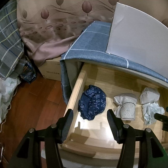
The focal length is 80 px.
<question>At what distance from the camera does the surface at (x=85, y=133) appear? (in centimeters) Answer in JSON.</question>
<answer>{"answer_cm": 19.5}</answer>
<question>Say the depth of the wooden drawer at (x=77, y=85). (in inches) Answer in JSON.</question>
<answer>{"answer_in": 7.6}</answer>
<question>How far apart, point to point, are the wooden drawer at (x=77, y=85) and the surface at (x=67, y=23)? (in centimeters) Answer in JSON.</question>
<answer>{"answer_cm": 43.4}</answer>
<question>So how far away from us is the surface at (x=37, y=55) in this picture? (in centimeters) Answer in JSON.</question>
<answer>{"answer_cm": 48.9}</answer>
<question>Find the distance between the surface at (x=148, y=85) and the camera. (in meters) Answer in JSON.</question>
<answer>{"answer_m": 0.275}</answer>
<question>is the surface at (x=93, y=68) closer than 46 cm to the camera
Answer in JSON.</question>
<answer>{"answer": true}</answer>
